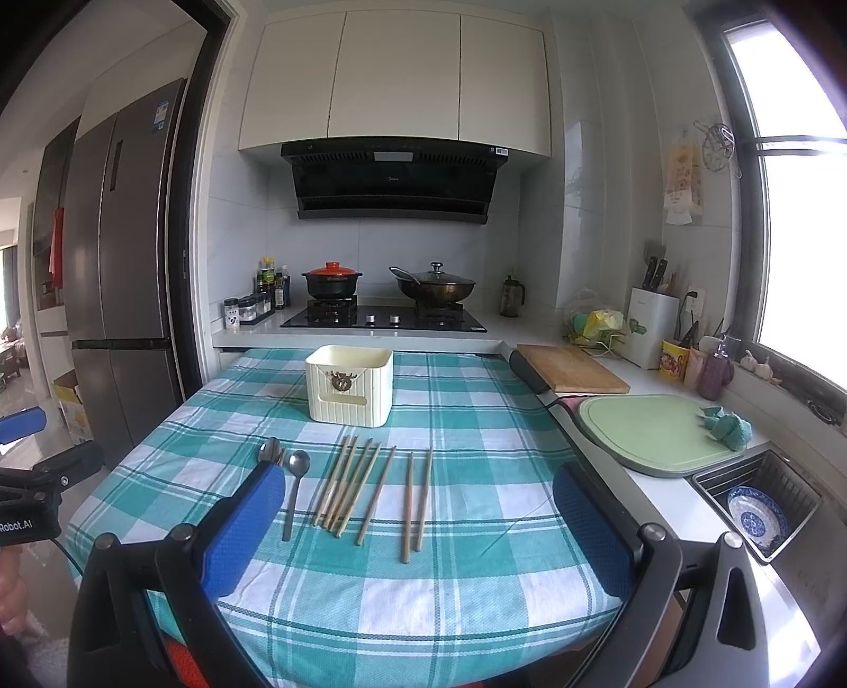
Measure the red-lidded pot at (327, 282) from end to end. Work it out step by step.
Real size: about 20.8 cm
Edges: (306, 281), (357, 281)
Apparent size = 357 - 306 = 51 px
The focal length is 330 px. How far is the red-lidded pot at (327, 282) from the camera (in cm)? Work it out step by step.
Depth = focal length * real size / apparent size = 330 * 20.8 / 51 = 134.6 cm
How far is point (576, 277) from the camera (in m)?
1.097
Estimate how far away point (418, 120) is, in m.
0.982
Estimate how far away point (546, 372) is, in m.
0.739
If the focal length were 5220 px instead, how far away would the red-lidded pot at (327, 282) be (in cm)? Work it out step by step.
Depth = focal length * real size / apparent size = 5220 * 20.8 / 51 = 2128.9 cm
